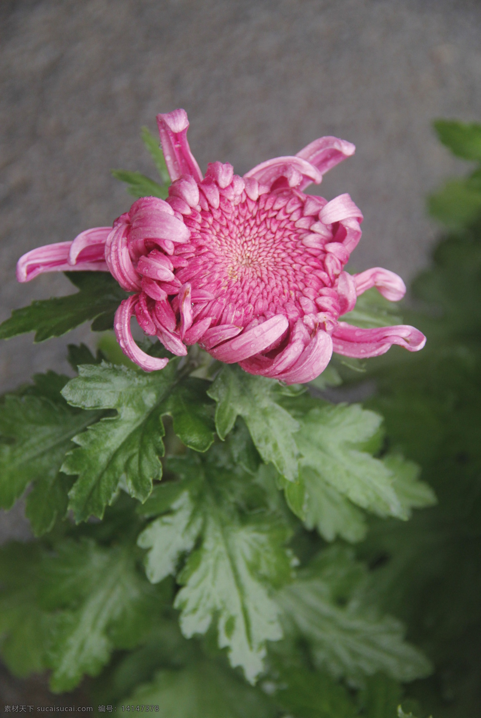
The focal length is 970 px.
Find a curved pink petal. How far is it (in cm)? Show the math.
Pixel: (374, 340)
Edge pixels: (332, 341), (425, 337)
Apparent span = sqrt((425 - 332)^2 + (341 - 337)^2) = 93 px
Actual span: about 2.3 cm
Depth = focal length * actual span / apparent span = 970 * 2.3 / 93 = 24.0 cm
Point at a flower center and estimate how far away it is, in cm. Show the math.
Pixel: (254, 256)
Edge pixels: (191, 236), (324, 281)
Apparent span = sqrt((324 - 191)^2 + (281 - 236)^2) = 140 px
Actual span: about 3.4 cm
Depth = focal length * actual span / apparent span = 970 * 3.4 / 140 = 23.6 cm
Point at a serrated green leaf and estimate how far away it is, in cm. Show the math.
Pixel: (220, 556)
Edge pixels: (188, 455), (253, 681)
Apparent span = sqrt((253 - 188)^2 + (681 - 455)^2) = 235 px
Actual span: about 6.7 cm
Depth = focal length * actual span / apparent span = 970 * 6.7 / 235 = 27.7 cm
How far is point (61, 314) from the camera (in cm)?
25.1
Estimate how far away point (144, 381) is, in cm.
24.9
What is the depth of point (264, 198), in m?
0.24
